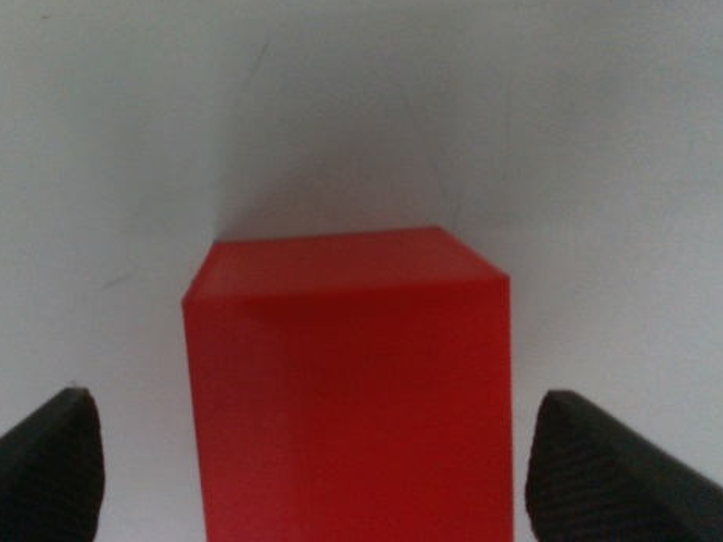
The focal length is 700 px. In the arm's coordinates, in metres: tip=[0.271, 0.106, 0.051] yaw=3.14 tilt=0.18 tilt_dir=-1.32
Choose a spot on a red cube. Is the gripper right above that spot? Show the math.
Red cube: at (346, 377)
Where the gripper would land: (315, 448)
Gap right in the image ≈ 0.005 m
Gap up in the image ≈ 0.014 m
Image right, in the arm's axes = (cos(yaw), sin(yaw)) = (cos(3.14), sin(3.14)) = (-1.000, 0.002)
Image up, in the arm's axes = (-sin(yaw), cos(yaw)) = (-0.002, -1.000)
Move = gap right · image right + gap up · image up = 0.005 · (-1.000, 0.002) + 0.014 · (-0.002, -1.000) = (-0.005, -0.014) m
New position = tip + move = (0.271, 0.106) + (-0.005, -0.014) = (0.266, 0.092) m
Length of the move = √((-0.005)² + (-0.014)²) = 0.015 m
Lined up (within 0.02 m)? 0.015 < 0.02, so yes
